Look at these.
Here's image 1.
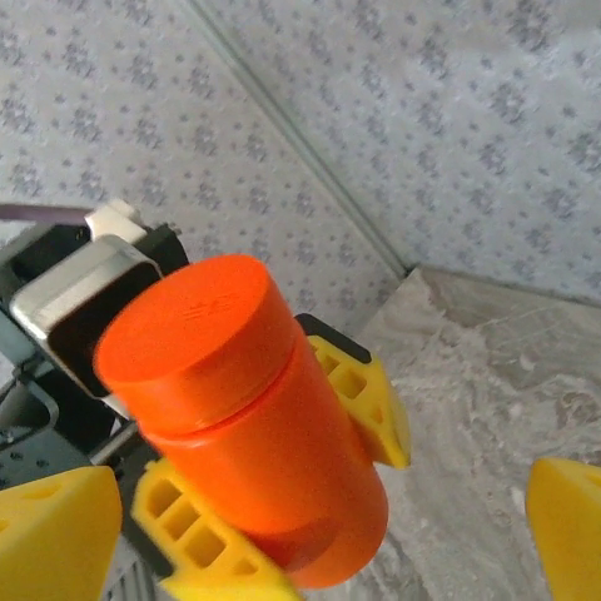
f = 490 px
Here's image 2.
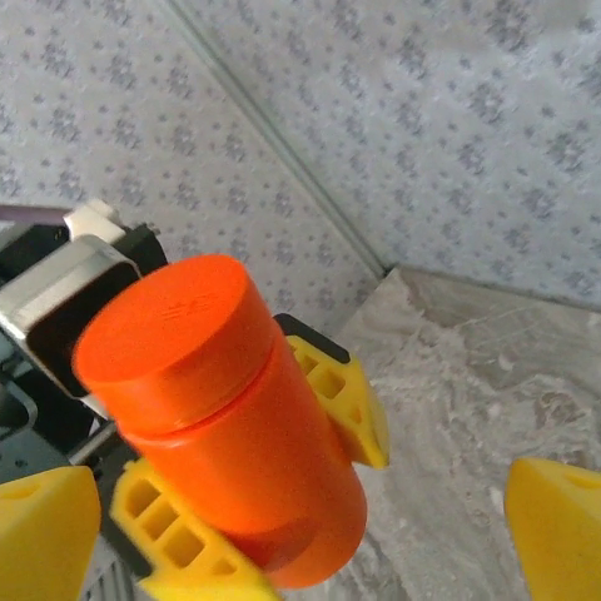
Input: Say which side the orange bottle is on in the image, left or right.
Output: Left.
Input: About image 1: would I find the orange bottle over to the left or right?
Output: Left.
